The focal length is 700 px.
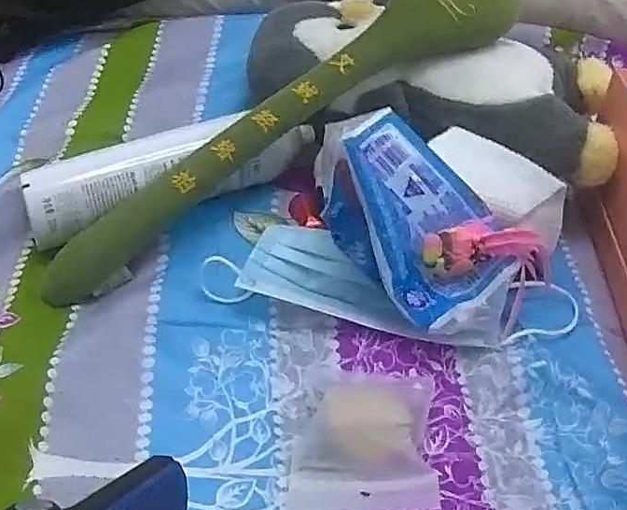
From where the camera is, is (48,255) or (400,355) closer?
(400,355)

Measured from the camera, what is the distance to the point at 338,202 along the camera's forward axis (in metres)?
0.440

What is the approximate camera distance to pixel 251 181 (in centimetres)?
53.9

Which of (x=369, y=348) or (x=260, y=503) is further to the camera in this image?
(x=369, y=348)

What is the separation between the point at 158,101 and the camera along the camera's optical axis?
615 mm

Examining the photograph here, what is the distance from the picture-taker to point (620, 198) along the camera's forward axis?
0.505 meters

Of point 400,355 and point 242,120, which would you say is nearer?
point 400,355

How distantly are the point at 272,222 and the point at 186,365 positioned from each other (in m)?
0.144

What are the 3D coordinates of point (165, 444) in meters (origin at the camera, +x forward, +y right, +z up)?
(0.385, -0.087, -0.106)

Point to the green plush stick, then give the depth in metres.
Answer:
(275, 126), 0.500 metres

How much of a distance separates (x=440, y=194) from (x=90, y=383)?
255 mm

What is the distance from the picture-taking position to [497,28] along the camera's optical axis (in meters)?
0.540

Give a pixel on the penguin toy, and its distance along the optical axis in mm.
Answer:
(490, 88), 526 mm

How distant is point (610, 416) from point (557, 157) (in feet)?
0.667

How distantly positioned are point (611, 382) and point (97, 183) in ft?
1.240

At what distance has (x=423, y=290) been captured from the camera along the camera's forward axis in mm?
437

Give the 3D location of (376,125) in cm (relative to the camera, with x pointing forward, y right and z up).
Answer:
(46.5, 4.1, 8.7)

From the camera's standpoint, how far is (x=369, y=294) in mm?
455

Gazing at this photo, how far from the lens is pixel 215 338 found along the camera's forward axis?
0.445 m

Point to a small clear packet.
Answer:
[363,452]
